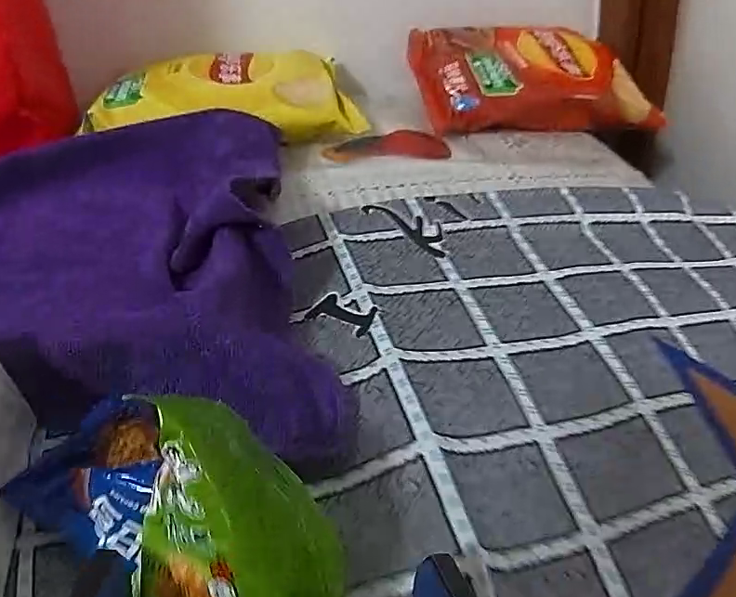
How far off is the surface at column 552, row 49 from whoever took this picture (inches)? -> 16.1 in, roughly.
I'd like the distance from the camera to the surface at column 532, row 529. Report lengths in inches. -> Around 5.8 in.
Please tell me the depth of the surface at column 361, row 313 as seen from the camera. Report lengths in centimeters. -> Roughly 21.6 cm.
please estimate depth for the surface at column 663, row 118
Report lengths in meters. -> Around 0.411 m.
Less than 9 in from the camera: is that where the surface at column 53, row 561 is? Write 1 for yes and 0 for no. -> 1
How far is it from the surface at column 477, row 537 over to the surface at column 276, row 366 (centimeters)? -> Straight line: 7.7 cm.
